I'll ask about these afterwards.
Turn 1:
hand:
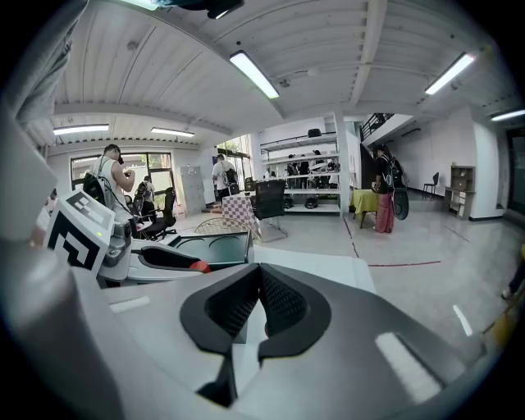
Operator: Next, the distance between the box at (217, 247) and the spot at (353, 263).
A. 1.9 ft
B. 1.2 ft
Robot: B
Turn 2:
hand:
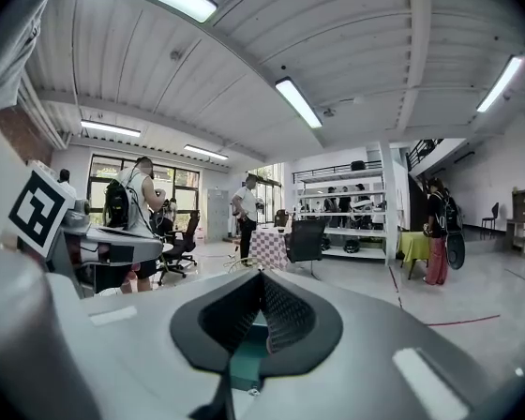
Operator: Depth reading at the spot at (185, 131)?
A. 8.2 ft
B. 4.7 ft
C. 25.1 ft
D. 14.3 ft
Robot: A
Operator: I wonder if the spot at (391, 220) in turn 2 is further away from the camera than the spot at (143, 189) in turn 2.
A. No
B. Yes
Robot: B
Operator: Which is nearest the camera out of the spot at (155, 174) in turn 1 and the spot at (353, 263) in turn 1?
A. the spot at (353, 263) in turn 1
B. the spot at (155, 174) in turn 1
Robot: A
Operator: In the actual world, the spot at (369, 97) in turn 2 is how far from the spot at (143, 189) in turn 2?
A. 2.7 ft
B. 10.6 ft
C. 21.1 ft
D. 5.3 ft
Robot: B
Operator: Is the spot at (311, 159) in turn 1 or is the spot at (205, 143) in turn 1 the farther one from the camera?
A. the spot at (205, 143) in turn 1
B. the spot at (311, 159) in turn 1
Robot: A
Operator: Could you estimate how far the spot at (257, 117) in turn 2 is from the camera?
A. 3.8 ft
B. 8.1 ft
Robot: B
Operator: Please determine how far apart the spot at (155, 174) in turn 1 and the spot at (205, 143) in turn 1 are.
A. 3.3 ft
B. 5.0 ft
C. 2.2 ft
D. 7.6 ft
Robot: D
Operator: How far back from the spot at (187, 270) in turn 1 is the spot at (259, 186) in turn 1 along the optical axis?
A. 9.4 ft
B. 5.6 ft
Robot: B
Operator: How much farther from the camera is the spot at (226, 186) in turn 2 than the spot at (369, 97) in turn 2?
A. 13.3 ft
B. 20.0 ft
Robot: A
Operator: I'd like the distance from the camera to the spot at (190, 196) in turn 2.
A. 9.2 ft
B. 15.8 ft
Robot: B
